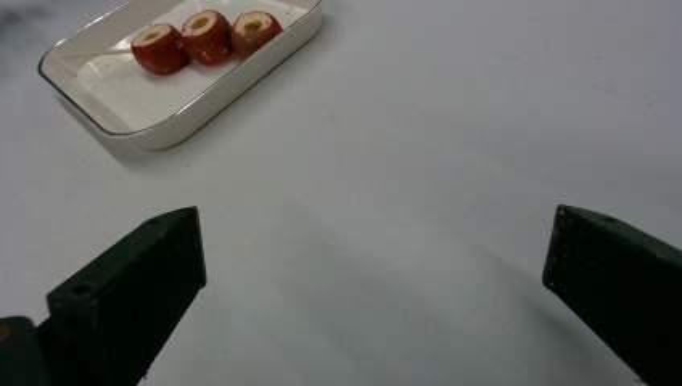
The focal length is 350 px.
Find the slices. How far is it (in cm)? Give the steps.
Position in the image: (205, 32)
Edges: (180, 37), (229, 37)
Size in the image = 229 - 180 = 49 px
Real size ≈ 2.7 cm
Distance = focal length × real size / size in the image = 350 × 2.7 / 49 = 19.3 cm
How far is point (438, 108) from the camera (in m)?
0.158
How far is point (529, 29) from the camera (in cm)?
17.8
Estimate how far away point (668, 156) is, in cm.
12.3
